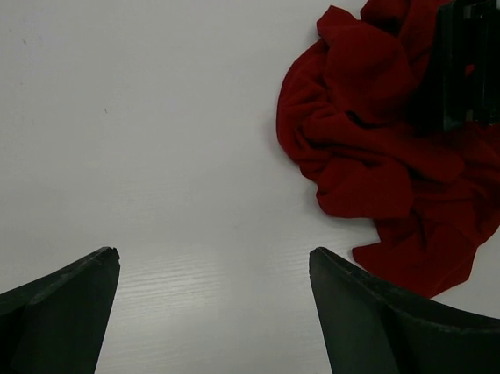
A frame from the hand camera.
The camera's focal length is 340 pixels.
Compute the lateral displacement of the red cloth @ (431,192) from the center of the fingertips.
213 mm right
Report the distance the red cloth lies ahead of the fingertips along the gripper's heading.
approximately 154 mm
